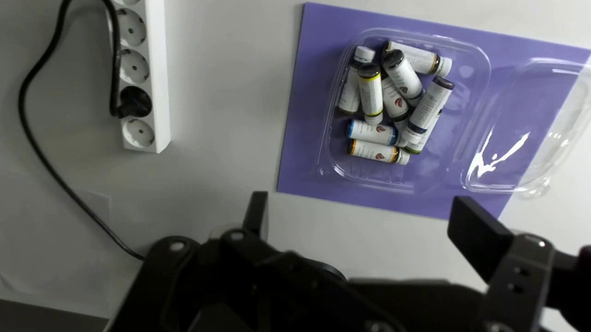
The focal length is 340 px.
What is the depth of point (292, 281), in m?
0.086
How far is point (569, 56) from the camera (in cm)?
38.0
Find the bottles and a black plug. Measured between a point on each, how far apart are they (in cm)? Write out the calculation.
Bottles: pixel (371, 132), depth ~ 42.0 cm
Black plug: pixel (137, 101), depth ~ 40.3 cm
Offset in the image plane ~ 28.5 cm
Depth offset = 42.0 - 40.3 = 1.7 cm
Distance = sqrt(offset in the image plane**2 + depth offset**2) = sqrt(28.5**2 + 1.7**2) = 28.6 cm
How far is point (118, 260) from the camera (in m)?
0.605
